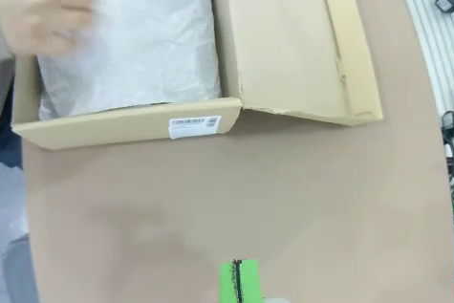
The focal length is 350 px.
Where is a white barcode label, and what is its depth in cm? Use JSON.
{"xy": [185, 127], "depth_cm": 34.9}
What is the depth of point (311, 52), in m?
0.39
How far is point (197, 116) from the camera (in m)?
0.31
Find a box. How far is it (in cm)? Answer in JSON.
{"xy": [295, 57], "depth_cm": 36.5}
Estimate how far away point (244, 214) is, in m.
0.42
